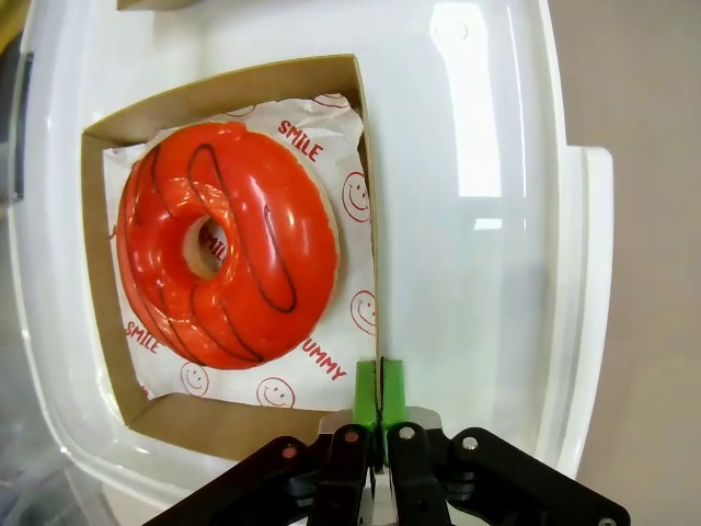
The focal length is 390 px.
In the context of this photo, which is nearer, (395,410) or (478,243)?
(395,410)

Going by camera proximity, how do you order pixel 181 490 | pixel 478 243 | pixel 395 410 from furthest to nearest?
pixel 181 490, pixel 478 243, pixel 395 410

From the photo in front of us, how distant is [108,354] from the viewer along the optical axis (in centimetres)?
15.7

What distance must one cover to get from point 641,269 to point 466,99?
98 millimetres

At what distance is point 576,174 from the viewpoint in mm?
107

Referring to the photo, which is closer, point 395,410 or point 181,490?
point 395,410

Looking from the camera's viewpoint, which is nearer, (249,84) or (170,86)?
(249,84)

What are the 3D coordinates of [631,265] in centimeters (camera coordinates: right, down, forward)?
(11.1, -0.7, 13.5)

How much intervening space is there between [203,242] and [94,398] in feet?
0.528

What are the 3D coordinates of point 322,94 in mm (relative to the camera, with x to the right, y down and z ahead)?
(-13, -68, 132)

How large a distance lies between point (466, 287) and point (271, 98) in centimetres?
10.2

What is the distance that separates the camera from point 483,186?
13.8 cm

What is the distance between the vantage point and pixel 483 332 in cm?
14.7

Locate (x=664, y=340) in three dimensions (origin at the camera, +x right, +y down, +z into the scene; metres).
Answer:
(0.133, 0.025, 0.135)

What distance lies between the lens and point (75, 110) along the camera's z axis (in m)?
0.176

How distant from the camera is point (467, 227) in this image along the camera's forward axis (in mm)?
142

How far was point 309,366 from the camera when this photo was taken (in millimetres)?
164

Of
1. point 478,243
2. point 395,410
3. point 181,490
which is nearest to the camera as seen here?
point 395,410

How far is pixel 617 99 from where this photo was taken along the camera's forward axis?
0.404 ft

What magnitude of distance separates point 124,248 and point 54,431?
194mm

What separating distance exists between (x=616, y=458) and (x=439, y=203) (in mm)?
146

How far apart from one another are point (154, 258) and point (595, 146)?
16.8cm

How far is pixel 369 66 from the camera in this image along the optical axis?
0.138 m
